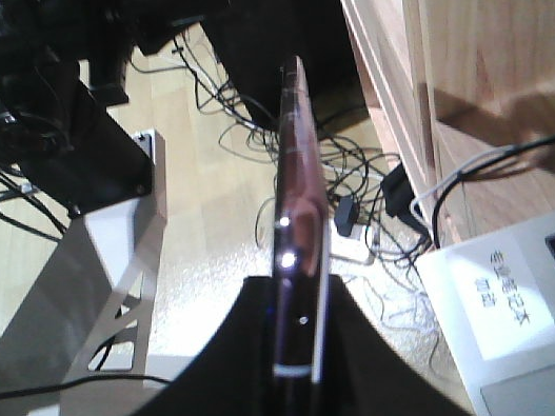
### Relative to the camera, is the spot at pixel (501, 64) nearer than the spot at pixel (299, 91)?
Nope

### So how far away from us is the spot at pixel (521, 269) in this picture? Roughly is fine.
35 cm

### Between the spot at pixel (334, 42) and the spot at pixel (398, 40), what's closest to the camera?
The spot at pixel (398, 40)

